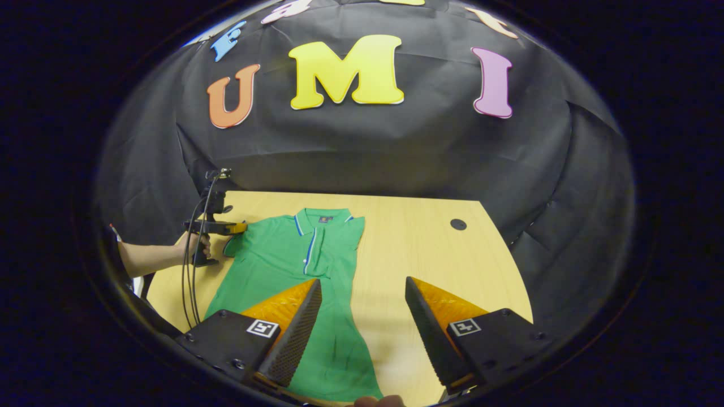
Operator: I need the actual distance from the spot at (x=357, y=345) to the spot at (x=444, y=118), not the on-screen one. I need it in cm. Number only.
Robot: 64.8
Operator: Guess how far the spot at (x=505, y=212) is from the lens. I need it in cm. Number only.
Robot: 58.7
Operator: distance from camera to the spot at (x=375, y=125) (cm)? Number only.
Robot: 48.1
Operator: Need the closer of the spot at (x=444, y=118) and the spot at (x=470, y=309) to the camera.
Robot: spot at (x=470, y=309)
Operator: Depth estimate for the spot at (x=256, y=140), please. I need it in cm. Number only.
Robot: 53.9
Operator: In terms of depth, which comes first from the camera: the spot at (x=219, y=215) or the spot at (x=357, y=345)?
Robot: spot at (x=357, y=345)
